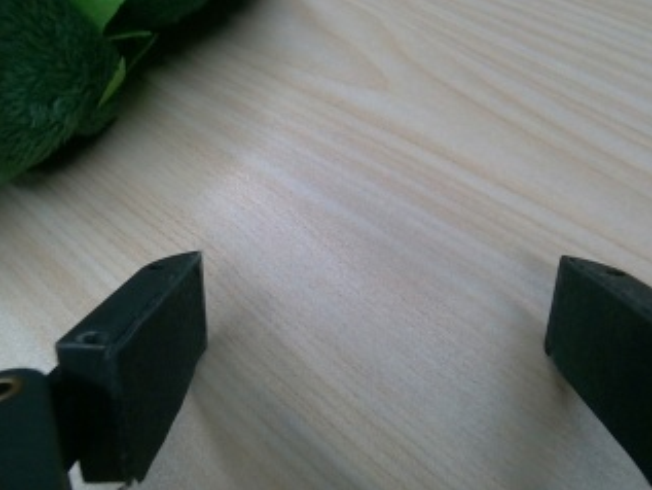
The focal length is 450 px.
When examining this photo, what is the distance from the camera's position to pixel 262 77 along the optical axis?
14.7 cm

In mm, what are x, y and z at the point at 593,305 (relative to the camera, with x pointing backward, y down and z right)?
(-75, 10, 45)

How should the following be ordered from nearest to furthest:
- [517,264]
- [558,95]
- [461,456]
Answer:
[461,456], [517,264], [558,95]

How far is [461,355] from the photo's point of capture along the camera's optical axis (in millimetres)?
102

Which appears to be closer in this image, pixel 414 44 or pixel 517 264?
pixel 517 264

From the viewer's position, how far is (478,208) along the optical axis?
120 mm

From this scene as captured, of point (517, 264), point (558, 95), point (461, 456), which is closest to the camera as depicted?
point (461, 456)

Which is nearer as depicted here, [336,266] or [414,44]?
[336,266]

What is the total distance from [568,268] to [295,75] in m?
0.105

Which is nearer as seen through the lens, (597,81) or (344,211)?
(344,211)

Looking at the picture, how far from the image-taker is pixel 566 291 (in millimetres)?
81

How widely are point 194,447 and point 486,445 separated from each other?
61mm

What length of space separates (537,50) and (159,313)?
0.150 meters

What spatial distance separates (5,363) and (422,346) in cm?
9.6

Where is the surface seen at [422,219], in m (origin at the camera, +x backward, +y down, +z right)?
(-0.119, -0.007, 0.026)

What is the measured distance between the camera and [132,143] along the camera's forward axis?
13.4 cm

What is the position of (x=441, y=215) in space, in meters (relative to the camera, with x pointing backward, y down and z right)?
(-0.120, -0.008, 0.031)

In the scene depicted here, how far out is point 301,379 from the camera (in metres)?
0.100

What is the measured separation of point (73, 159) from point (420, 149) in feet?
0.334

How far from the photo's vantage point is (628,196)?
0.398 ft

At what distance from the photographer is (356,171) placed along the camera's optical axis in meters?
0.127

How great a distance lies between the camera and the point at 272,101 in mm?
141

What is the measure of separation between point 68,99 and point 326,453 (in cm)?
10.3
